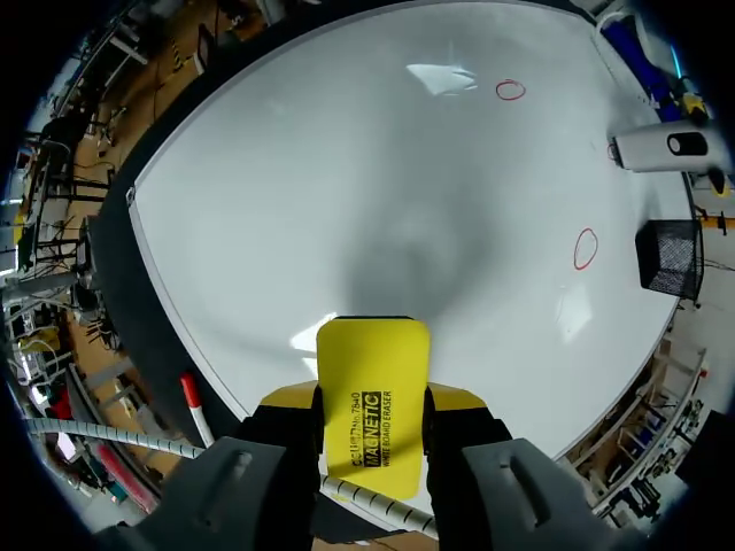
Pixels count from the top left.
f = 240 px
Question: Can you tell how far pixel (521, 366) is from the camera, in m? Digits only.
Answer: 0.172

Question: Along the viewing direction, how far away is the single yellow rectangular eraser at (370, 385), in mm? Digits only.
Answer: 93

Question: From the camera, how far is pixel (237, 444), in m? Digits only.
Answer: 0.051

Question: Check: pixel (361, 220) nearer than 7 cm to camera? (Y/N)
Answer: N

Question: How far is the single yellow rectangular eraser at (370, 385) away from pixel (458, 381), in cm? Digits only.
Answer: 11.3

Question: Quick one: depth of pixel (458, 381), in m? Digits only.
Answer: 0.173

